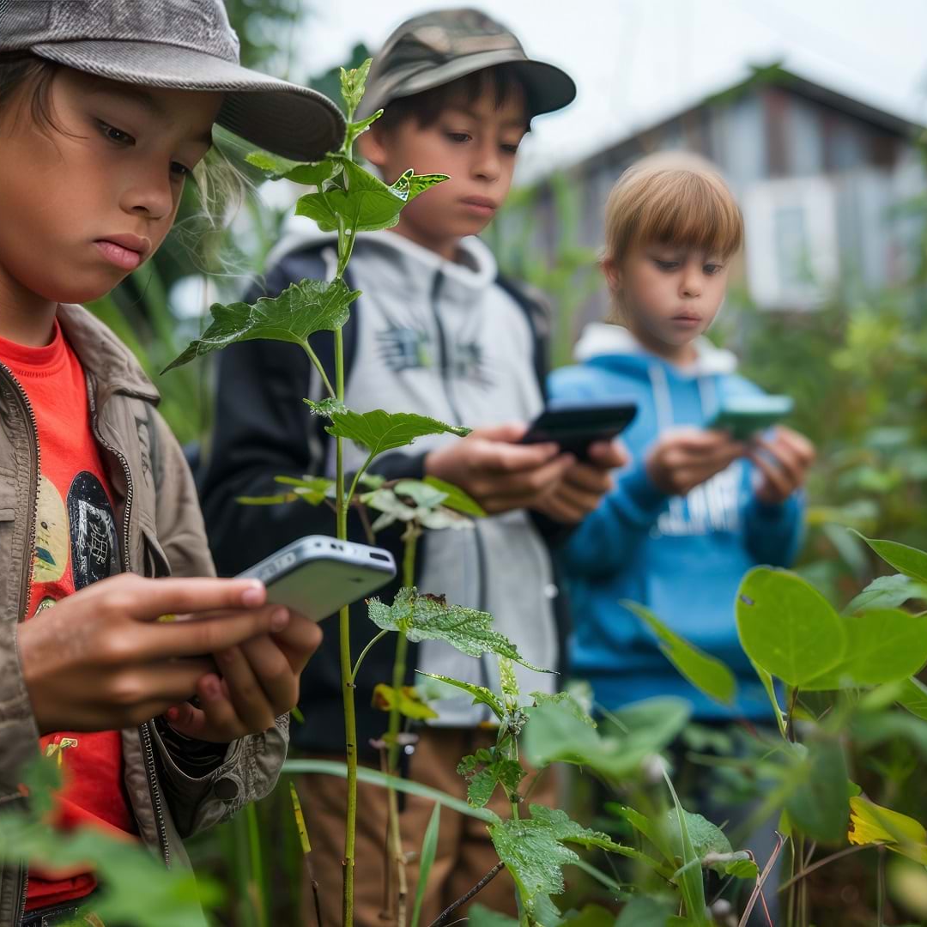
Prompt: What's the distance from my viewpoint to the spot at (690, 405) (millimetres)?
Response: Approx. 1947mm.

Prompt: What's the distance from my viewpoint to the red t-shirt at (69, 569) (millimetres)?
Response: Approx. 1122mm.

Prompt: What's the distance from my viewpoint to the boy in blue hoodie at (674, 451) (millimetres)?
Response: Approx. 1741mm.

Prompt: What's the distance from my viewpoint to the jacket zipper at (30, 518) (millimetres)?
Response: Approx. 1073mm.

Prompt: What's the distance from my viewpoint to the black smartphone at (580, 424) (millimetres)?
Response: Approx. 1553mm.

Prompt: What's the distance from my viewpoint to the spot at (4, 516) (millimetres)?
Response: Approx. 1051mm.

